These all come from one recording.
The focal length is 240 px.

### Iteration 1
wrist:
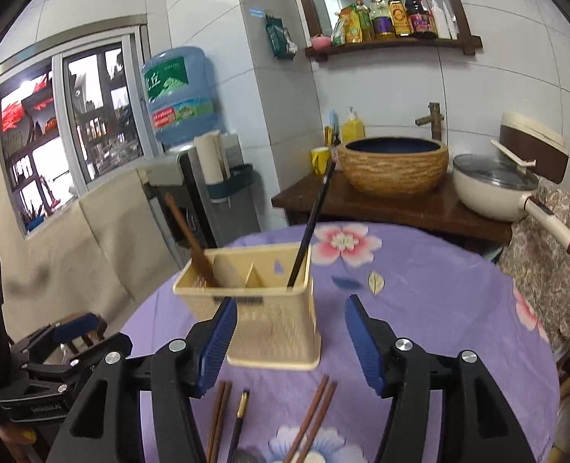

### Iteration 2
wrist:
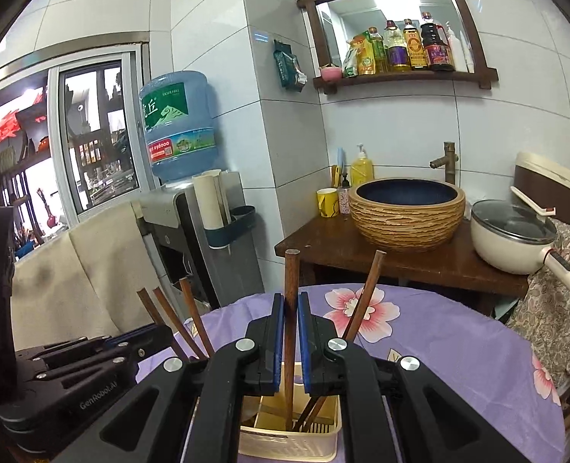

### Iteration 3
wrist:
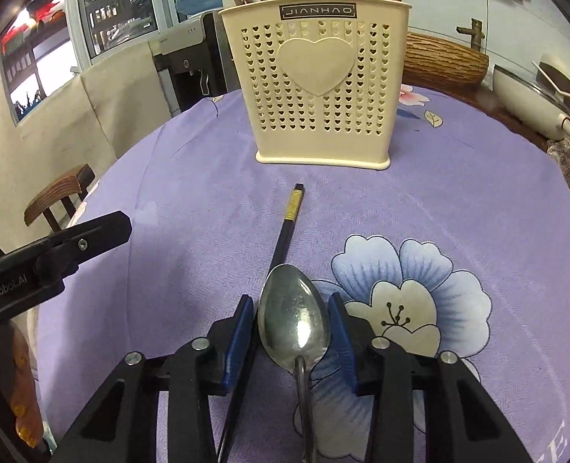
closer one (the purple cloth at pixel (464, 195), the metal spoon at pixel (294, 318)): metal spoon
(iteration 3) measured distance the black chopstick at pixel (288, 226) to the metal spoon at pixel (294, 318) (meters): 0.072
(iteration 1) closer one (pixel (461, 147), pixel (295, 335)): pixel (295, 335)
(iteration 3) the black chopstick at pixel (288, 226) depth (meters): 0.167
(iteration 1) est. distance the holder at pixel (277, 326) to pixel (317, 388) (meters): 0.111
